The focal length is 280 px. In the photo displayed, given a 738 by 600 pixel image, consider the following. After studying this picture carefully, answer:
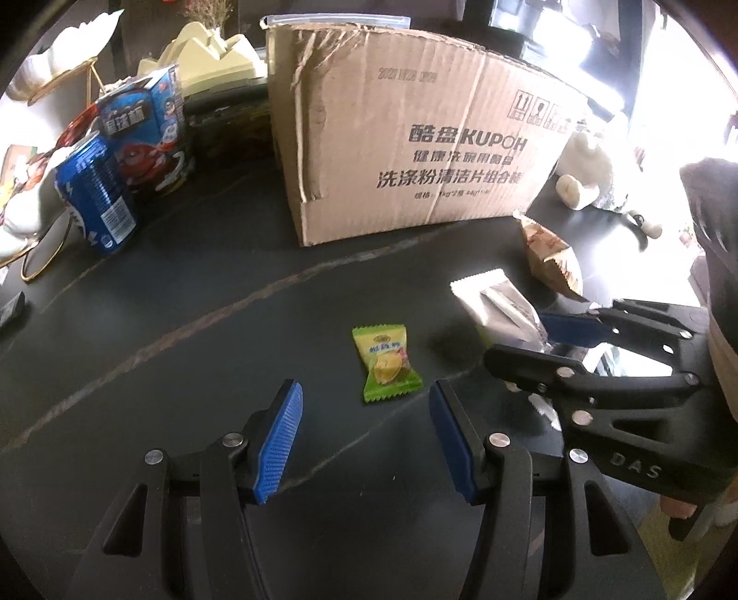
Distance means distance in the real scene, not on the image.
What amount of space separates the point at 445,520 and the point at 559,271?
0.179m

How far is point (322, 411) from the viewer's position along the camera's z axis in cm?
14.3

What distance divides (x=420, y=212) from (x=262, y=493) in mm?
203

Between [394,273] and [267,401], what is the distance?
0.385 feet

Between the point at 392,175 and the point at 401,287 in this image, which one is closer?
the point at 392,175

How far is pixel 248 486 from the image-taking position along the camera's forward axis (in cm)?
6.1

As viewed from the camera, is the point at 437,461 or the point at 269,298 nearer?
the point at 437,461

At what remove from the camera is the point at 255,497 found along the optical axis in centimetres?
6.0

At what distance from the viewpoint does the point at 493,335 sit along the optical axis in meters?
0.140

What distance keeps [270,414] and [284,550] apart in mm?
84

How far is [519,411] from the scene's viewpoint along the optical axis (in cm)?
15.0

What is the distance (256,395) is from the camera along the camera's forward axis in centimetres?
14.3

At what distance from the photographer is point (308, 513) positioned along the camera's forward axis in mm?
114

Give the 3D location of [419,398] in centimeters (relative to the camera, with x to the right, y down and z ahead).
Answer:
(3.0, 4.7, 15.1)

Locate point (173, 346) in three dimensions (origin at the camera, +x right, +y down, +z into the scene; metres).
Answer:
(-0.123, 0.021, 0.151)

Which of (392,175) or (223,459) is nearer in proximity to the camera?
(223,459)

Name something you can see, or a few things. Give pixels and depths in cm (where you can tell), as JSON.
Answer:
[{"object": "green candy packet", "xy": [385, 365], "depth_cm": 14.7}, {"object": "blue snack box", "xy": [148, 134]}, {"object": "blue can", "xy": [97, 194]}, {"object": "white plush toy", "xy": [591, 176], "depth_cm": 27.6}, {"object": "large cardboard box", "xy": [415, 148], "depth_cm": 14.9}]

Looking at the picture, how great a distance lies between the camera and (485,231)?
9.15 inches
